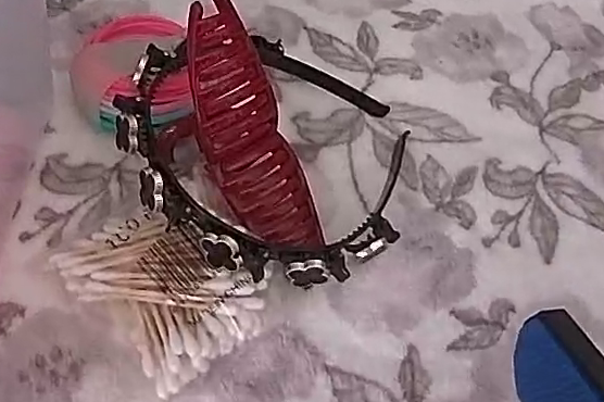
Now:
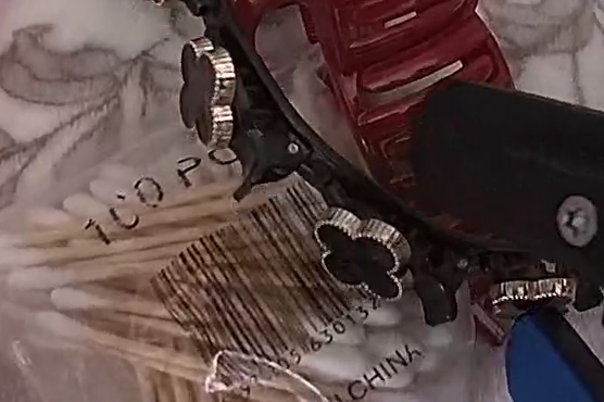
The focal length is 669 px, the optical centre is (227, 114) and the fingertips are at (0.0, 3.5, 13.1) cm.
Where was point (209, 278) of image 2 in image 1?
[162, 258]
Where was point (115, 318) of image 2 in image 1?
[121, 281]
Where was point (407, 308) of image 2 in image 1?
[252, 264]
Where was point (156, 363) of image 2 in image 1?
[141, 298]
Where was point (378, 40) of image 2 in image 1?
[230, 147]
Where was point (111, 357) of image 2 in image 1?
[119, 299]
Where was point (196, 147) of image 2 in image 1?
[147, 209]
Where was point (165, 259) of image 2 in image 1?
[142, 253]
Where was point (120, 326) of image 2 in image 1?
[123, 284]
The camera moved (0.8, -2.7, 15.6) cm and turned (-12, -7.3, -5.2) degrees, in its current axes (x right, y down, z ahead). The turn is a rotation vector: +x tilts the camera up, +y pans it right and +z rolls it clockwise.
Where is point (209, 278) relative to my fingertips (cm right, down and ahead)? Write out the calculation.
Same point in image 1: (162, 258)
Lens distortion: small
With the camera's turn undone = (162, 258) rotated by (12, 7.3, 5.2) degrees = (242, 113)
Disparity in y = 113 − 278 = -165 px
Pixels from centre = 113 − 114 = -1 px
Depth = (focal length × move down − pixels from centre × move ahead) ÷ disparity = (669 × (-2.7) − (-1) × 15.6) ÷ (-165) = (-1806.3 − (-15.6)) ÷ (-165) = -1790.7 ÷ (-165) = 10.9 cm
Right of the camera = (x − centre x) × depth ÷ focal length = (209 − 227) × 10.9 ÷ 669 = -0.3 cm
Down from the camera = (y − centre y) × depth ÷ focal length = (278 − 114) × 10.9 ÷ 669 = 2.7 cm
From the fingertips = (right, down, depth) − fingertips = (-0.3, 2.7, 10.9) − (0.0, 3.5, 13.1) = (-0.3, -0.8, -2.2) cm
Is that point where the fingertips would close? maybe
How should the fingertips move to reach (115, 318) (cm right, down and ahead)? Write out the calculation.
Same point in image 1: (121, 281)
Lens distortion: small
With the camera's turn undone = (121, 281) rotated by (12, 7.3, 5.2) degrees = (201, 130)
Disparity in y = 130 − 318 = -188 px
Pixels from centre = 130 − 114 = 16 px
Depth = (focal length × move down − pixels from centre × move ahead) ÷ disparity = (669 × (-2.7) − 16 × 15.6) ÷ (-188) = (-1806.3 − 249.6) ÷ (-188) = -2055.9 ÷ (-188) = 10.9 cm
Right of the camera ≈ -1.9 cm
Down from the camera ≈ 3.5 cm
From the fingertips = (right, down, depth) − fingertips = (-1.9, 3.5, 10.9) − (0.0, 3.5, 13.1) = (-1.9, 0.0, -2.2) cm
Is that point where the fingertips would close? yes
